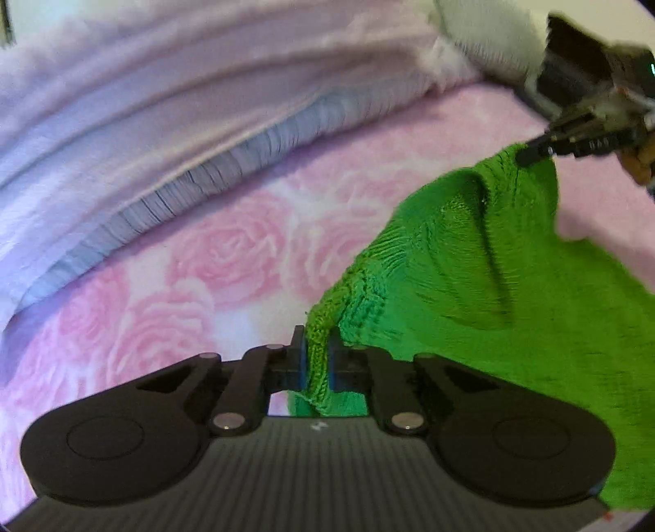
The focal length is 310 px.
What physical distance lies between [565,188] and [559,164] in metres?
0.081

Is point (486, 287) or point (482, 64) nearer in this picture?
point (486, 287)

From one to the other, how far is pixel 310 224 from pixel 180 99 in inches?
7.30

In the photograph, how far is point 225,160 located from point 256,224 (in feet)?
0.259

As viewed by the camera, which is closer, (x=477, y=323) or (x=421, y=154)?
(x=477, y=323)

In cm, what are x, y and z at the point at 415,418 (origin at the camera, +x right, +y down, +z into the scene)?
(2.2, 3.5, 6.2)

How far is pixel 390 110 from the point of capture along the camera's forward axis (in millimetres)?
436

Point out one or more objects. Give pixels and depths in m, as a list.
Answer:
- white pillow (491, 37): 0.511 m
- pink rose-patterned bedspread (213, 262): 0.292 m
- bright green knitted vest (483, 286): 0.251 m

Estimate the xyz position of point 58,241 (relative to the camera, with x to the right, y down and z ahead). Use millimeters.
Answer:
(-247, -22, 211)

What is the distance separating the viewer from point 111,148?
0.213 m

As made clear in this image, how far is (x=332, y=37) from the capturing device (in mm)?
285

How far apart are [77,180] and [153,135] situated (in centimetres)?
8.3

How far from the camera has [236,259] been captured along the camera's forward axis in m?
0.294

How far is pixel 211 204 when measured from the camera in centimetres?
33.5

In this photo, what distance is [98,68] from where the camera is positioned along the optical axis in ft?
0.588

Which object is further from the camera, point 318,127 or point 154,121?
point 318,127

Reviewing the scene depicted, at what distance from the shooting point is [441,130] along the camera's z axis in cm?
45.1

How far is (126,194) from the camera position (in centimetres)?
24.7
